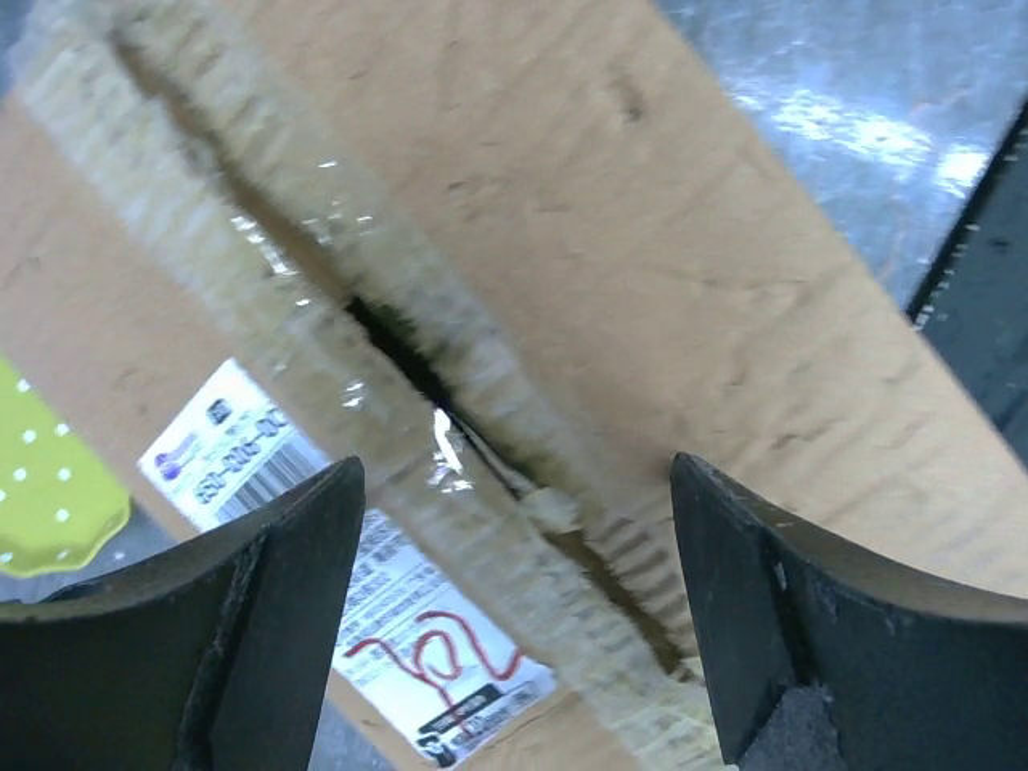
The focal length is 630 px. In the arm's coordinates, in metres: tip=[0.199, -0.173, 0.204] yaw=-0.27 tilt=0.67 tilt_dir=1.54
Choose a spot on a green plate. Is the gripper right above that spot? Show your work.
Green plate: at (61, 501)
Spot straight below the gripper: (522, 457)
Error right in the image ≈ -0.343 m
Error up in the image ≈ -0.111 m
Image right, in the arm's axes = (cos(yaw), sin(yaw)) = (cos(-0.27), sin(-0.27)) = (0.964, -0.267)
Image up, in the arm's axes = (-sin(yaw), cos(yaw)) = (0.267, 0.964)
Move = error right · image right + error up · image up = -0.343 · (0.964, -0.267) + (-0.111) · (0.267, 0.964) = (-0.360, -0.015) m
New position = tip + move = (0.199, -0.173) + (-0.360, -0.015) = (-0.161, -0.188) m
Length of the move = √((-0.360)² + (-0.015)²) = 0.360 m
Lined up (within 0.02 m)? 0.360 ≥ 0.02, so no
